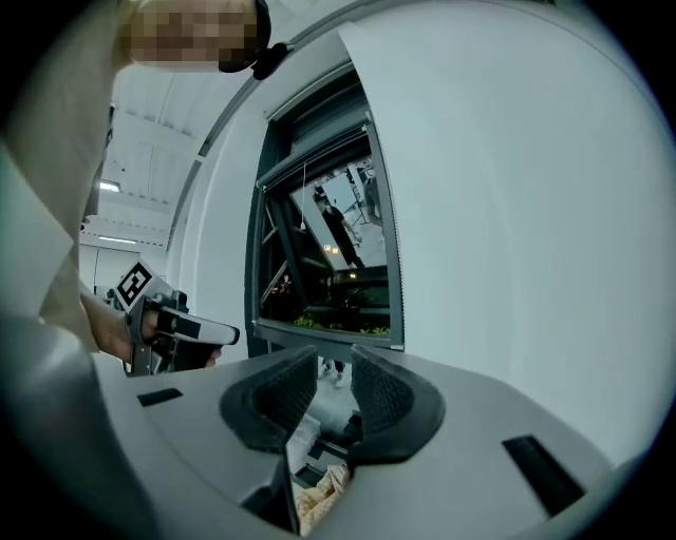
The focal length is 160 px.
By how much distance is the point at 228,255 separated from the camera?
694mm

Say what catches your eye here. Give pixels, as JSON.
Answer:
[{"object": "plain white wall", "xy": [507, 210]}]

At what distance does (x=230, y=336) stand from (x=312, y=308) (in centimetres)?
86.6

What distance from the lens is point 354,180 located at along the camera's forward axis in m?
0.78

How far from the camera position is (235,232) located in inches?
28.78

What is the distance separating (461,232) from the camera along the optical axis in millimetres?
112

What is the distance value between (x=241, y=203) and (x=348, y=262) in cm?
70.3

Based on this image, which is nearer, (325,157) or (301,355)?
(301,355)

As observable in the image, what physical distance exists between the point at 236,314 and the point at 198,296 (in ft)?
0.66

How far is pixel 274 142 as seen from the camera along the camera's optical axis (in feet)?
3.19

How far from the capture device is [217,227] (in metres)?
0.65

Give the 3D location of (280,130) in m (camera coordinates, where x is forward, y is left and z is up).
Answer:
(1.023, 0.442, 1.139)

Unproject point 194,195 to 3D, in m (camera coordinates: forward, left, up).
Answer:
(1.232, 1.426, 0.753)

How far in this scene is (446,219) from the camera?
120mm

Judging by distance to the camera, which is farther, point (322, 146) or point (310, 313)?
point (310, 313)

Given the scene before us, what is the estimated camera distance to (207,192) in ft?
2.13

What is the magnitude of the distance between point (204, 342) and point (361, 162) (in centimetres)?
85.0

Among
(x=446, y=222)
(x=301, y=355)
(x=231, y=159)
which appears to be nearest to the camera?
(x=301, y=355)
